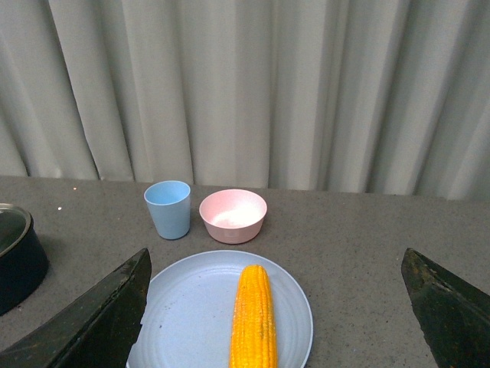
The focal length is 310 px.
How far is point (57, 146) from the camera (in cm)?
67.9
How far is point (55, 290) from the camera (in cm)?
44.7
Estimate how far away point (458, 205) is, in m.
0.627
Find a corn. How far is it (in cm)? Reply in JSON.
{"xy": [254, 345], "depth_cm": 31.5}
